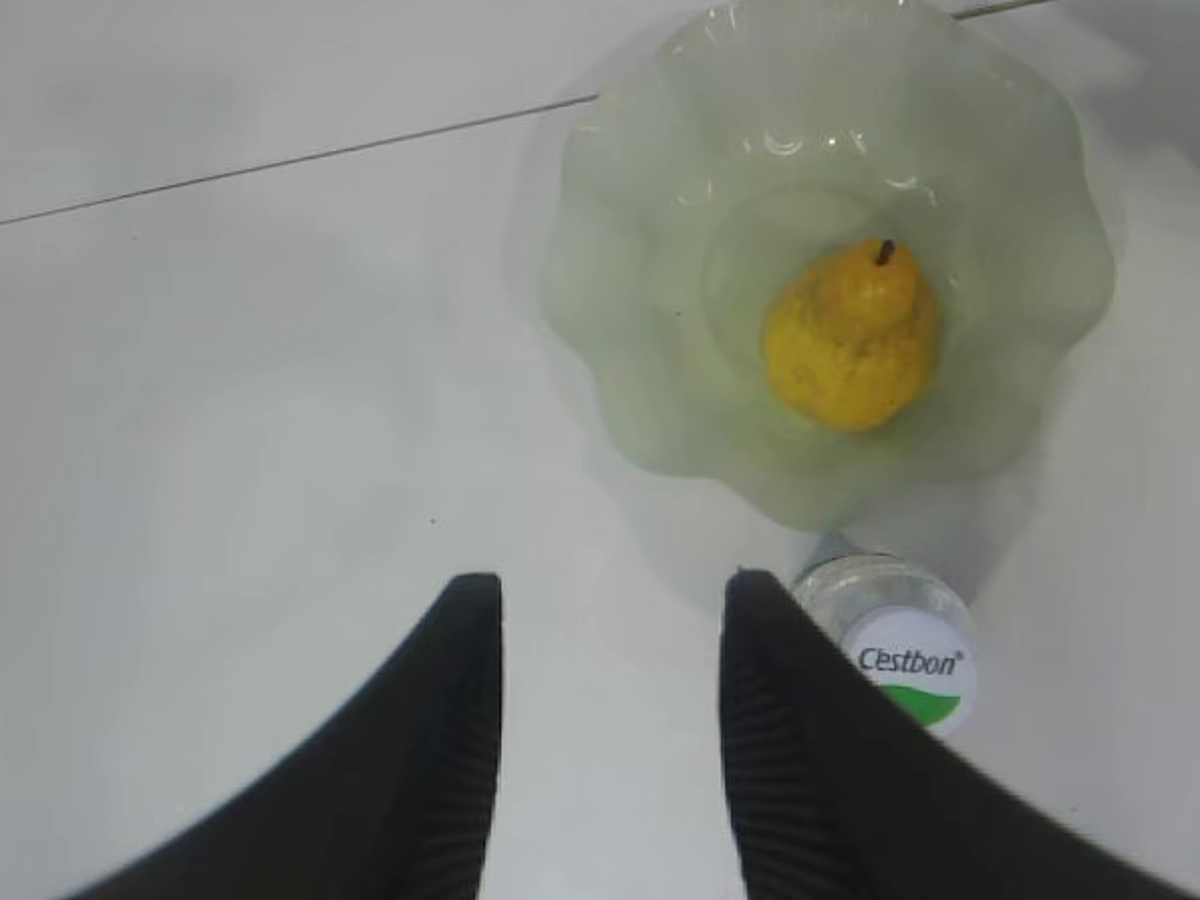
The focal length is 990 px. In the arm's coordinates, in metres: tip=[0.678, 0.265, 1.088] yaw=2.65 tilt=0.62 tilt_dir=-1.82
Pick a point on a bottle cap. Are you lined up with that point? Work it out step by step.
Bottle cap: pixel (909, 663)
Where the gripper would land if it went straight down: (721, 627)
Offset right in the picture ≈ 0.052 m
Offset up in the picture ≈ -0.006 m
Picture right, in the arm's axes = (cos(yaw), sin(yaw)) = (cos(2.65), sin(2.65)) = (-0.882, 0.472)
Picture up, in the arm's axes = (-sin(yaw), cos(yaw)) = (-0.472, -0.882)
Move = offset right * picture right + offset up * picture up = 0.052 * (-0.882, 0.472) + (-0.006) * (-0.472, -0.882) = (-0.043, 0.030) m
Goal = tip + move = (0.678, 0.265) + (-0.043, 0.030) = (0.635, 0.295) m
Distance to move = sqrt((-0.043)^2 + 0.030^2) = 0.052 m
Lined up (within 0.02 m)? 0.052 >= 0.02, so no
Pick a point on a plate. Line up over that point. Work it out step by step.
Plate: pixel (631, 296)
Where the gripper would land if it went straight down: (721, 627)
Offset right in the picture ≈ -0.035 m
Offset up in the picture ≈ 0.140 m
Picture right, in the arm's axes = (cos(yaw), sin(yaw)) = (cos(2.65), sin(2.65)) = (-0.882, 0.472)
Picture up, in the arm's axes = (-sin(yaw), cos(yaw)) = (-0.472, -0.882)
Move = offset right * picture right + offset up * picture up = -0.035 * (-0.882, 0.472) + 0.140 * (-0.472, -0.882) = (-0.035, -0.140) m
Goal = tip + move = (0.678, 0.265) + (-0.035, -0.140) = (0.643, 0.125) m
Distance to move = sqrt((-0.035)^2 + (-0.140)^2) = 0.144 m
Already lined up (within 0.02 m)? 0.144 >= 0.02, so no
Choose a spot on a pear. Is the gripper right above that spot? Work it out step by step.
Pear: pixel (852, 337)
Where the gripper would land if it went straight down: (721, 627)
Offset right in the picture ≈ 0.053 m
Offset up in the picture ≈ 0.104 m
Picture right, in the arm's axes = (cos(yaw), sin(yaw)) = (cos(2.65), sin(2.65)) = (-0.882, 0.472)
Picture up, in the arm's axes = (-sin(yaw), cos(yaw)) = (-0.472, -0.882)
Move = offset right * picture right + offset up * picture up = 0.053 * (-0.882, 0.472) + 0.104 * (-0.472, -0.882) = (-0.096, -0.067) m
Goal = tip + move = (0.678, 0.265) + (-0.096, -0.067) = (0.582, 0.198) m
Distance to move = sqrt((-0.096)^2 + (-0.067)^2) = 0.117 m
Lined up (within 0.02 m)? 0.117 >= 0.02, so no
